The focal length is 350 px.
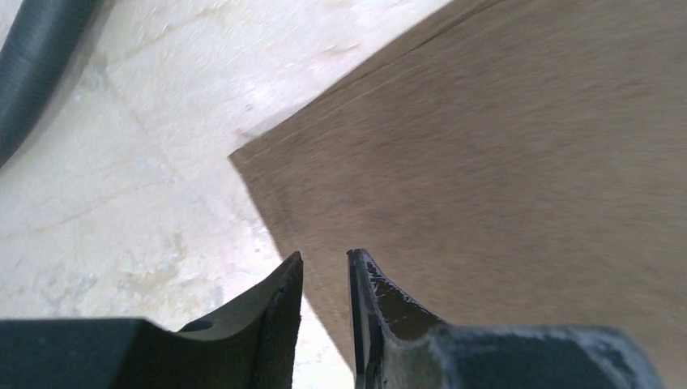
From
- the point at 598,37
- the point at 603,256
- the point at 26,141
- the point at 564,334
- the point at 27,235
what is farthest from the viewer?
the point at 27,235

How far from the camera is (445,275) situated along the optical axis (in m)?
0.20

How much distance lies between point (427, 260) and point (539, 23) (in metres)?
0.13

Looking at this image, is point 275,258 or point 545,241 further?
point 275,258

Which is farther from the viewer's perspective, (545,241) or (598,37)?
(545,241)

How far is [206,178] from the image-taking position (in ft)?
0.67

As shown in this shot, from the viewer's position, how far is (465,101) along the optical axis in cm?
17.0

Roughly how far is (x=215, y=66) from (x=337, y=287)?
142 millimetres

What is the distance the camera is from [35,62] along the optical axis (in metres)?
0.17

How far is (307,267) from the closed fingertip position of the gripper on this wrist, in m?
0.07

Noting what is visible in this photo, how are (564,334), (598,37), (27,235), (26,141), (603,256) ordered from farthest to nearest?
(27,235), (26,141), (603,256), (598,37), (564,334)

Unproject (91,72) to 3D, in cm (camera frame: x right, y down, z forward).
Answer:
(-14.6, -7.1, 19.5)

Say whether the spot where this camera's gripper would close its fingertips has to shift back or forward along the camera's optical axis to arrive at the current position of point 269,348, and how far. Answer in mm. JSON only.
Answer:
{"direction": "back", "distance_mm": 73}

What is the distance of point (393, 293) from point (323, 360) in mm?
158

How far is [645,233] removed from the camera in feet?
0.57

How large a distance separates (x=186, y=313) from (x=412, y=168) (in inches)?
7.15

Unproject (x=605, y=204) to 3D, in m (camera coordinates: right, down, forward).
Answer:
(0.130, 0.003, 0.174)

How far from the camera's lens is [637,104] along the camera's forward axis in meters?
0.16

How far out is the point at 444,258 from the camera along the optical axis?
19.6 cm

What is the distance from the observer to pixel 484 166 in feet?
0.58

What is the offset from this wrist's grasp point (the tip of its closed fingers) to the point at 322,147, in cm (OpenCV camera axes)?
(-0.6, -5.2, 4.0)

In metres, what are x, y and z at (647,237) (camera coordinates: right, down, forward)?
(0.153, 0.020, 0.176)

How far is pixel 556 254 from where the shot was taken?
0.607 ft

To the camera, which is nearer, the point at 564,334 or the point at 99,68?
the point at 564,334

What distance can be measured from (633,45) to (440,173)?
3.93 inches

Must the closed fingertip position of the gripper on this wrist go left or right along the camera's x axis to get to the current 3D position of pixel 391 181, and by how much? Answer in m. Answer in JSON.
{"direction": "right", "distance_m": 0.031}

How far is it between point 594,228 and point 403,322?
15.2cm
